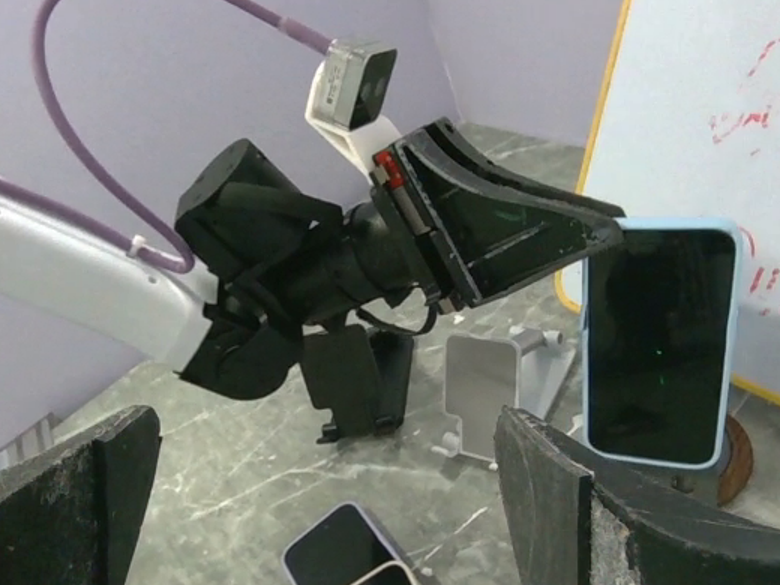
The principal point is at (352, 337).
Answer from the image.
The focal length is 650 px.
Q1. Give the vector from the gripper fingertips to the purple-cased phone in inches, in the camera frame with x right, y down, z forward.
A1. (0.1, 5.0, 14.0)

